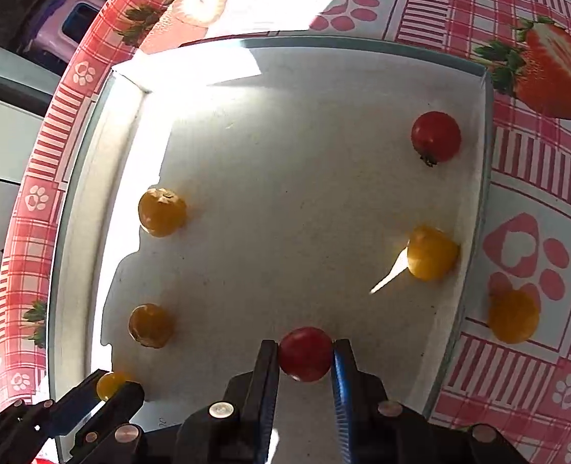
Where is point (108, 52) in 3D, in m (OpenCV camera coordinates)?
(-0.132, -0.139, 0.180)

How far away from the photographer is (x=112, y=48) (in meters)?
0.181

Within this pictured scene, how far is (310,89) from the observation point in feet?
0.482

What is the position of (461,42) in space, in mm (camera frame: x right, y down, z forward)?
(93, -108, 129)

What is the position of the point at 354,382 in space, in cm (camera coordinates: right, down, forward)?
(2.1, 4.5, 8.5)

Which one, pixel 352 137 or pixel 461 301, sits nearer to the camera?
pixel 461 301

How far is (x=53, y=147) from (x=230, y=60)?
0.138 metres

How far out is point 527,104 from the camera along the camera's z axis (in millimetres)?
114

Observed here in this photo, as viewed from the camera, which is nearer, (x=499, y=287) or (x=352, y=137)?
(x=499, y=287)

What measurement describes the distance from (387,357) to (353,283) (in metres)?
0.035

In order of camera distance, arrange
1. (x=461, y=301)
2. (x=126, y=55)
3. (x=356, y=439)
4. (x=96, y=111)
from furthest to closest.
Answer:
1. (x=126, y=55)
2. (x=96, y=111)
3. (x=461, y=301)
4. (x=356, y=439)

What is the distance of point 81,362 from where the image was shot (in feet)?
0.578

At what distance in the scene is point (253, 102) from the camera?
0.520 feet

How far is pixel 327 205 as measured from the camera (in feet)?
0.448

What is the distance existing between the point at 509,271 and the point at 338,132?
0.099 m

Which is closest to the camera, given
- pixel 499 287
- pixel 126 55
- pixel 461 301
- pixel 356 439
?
pixel 356 439

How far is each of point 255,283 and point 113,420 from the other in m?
0.106

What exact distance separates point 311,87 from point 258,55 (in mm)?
31

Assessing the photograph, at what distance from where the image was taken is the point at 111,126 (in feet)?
0.571

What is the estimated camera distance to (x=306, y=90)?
0.148 metres

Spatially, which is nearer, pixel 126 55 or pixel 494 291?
pixel 494 291

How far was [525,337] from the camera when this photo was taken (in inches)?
3.60

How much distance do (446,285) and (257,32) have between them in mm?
182
